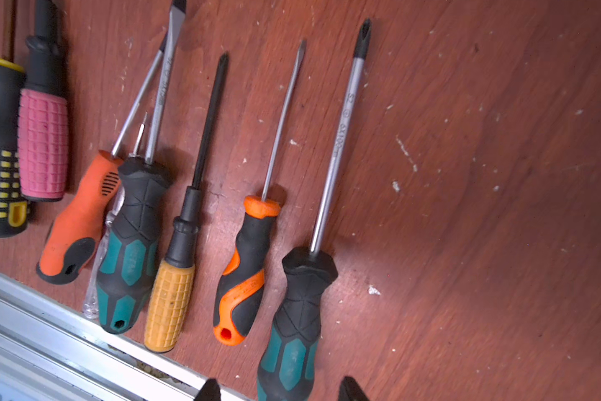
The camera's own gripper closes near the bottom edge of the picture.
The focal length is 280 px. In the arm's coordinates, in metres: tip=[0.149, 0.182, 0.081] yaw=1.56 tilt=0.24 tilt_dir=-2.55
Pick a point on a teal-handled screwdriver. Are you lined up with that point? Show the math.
Teal-handled screwdriver: pixel (294, 336)
Where the gripper would land: (301, 314)
Gap right in the image ≈ -0.004 m
Gap up in the image ≈ -0.011 m
Image right, in the arm's axes = (cos(yaw), sin(yaw)) = (cos(1.56), sin(1.56)) = (0.011, 1.000)
Image up, in the arm's axes = (-sin(yaw), cos(yaw)) = (-1.000, 0.011)
Move = gap right * image right + gap up * image up = -0.004 * (0.011, 1.000) + (-0.011) * (-1.000, 0.011) = (0.011, -0.004) m
New position = tip + move = (0.149, 0.182) + (0.011, -0.004) = (0.160, 0.178) m
Distance to move = sqrt(0.011^2 + (-0.004)^2) = 0.012 m
Lined up (within 0.02 m)? 0.012 < 0.02, so yes
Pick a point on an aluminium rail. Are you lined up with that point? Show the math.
Aluminium rail: pixel (24, 292)
Where the gripper would land: (301, 314)
Gap right in the image ≈ -0.202 m
Gap up in the image ≈ -0.017 m (as if seen from straight overhead; perspective puts the point's pixel above the landing spot)
Image right, in the arm's axes = (cos(yaw), sin(yaw)) = (cos(1.56), sin(1.56)) = (0.011, 1.000)
Image up, in the arm's axes = (-sin(yaw), cos(yaw)) = (-1.000, 0.011)
Move = gap right * image right + gap up * image up = -0.202 * (0.011, 1.000) + (-0.017) * (-1.000, 0.011) = (0.015, -0.202) m
New position = tip + move = (0.149, 0.182) + (0.015, -0.202) = (0.164, -0.020) m
Distance to move = sqrt(0.015^2 + (-0.202)^2) = 0.203 m
Lined up (within 0.02 m)? 0.203 >= 0.02, so no
